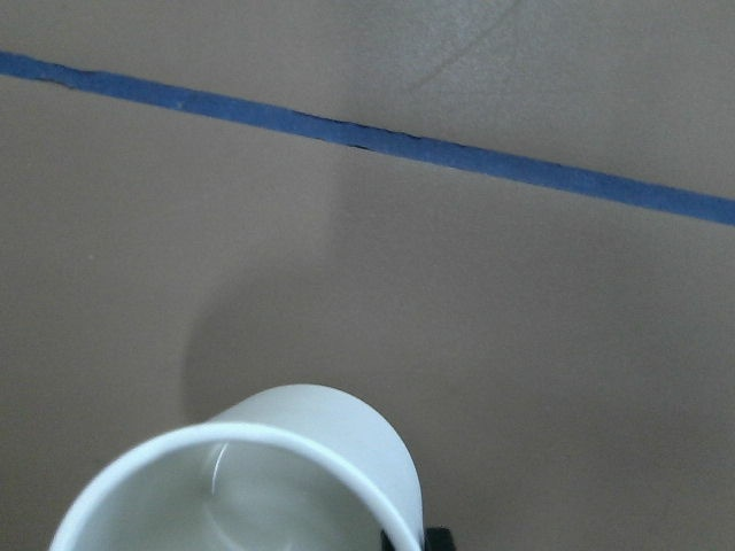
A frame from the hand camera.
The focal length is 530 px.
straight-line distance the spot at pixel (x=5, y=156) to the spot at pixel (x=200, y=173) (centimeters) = 8.4
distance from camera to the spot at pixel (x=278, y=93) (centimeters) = 21.6
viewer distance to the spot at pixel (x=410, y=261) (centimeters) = 21.2
